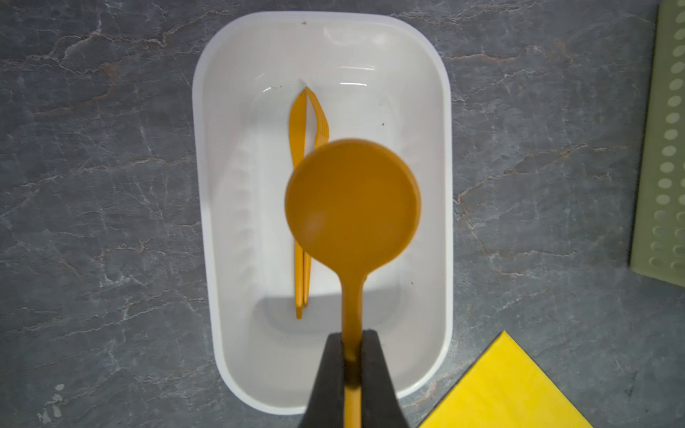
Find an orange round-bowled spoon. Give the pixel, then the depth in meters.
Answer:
[352,196], 0.076 meters

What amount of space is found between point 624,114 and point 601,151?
44mm

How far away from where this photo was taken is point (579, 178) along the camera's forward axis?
0.829ft

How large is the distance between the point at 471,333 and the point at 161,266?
0.303 m

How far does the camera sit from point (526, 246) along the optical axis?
0.251 meters

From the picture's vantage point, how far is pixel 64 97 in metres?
0.193

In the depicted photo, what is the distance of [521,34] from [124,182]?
0.384 m

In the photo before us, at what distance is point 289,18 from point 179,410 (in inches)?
12.39

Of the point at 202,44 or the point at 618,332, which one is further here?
the point at 618,332

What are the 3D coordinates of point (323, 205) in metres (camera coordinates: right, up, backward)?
(-0.008, 0.002, -0.077)

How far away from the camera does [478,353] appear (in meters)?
0.253

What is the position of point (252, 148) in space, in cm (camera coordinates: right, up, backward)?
(-8.1, 4.9, -20.5)

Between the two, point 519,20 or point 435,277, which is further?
point 519,20

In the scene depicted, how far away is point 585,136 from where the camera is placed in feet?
0.820

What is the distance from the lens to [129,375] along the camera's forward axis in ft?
0.702

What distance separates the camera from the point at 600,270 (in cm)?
26.4

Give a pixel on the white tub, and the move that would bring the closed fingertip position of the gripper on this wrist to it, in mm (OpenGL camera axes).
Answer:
(442,237), offset (68, 33, -76)

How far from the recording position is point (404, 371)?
183mm

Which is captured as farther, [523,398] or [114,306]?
[523,398]
